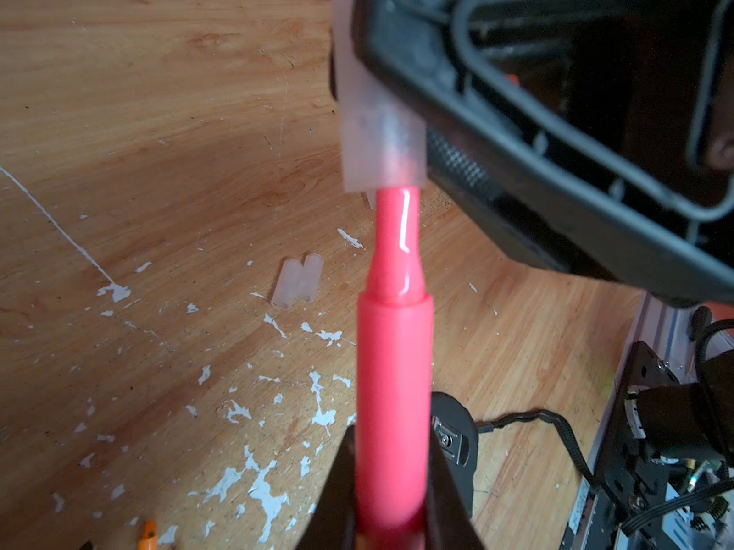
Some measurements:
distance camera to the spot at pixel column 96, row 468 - 17.8 cm
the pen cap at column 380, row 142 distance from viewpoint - 5.2 cm
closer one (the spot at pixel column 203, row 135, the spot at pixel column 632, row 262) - The spot at pixel column 632, row 262
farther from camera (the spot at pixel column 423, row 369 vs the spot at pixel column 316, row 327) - The spot at pixel column 316, row 327
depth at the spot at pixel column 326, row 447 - 21.9 cm
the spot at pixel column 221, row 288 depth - 23.8 cm
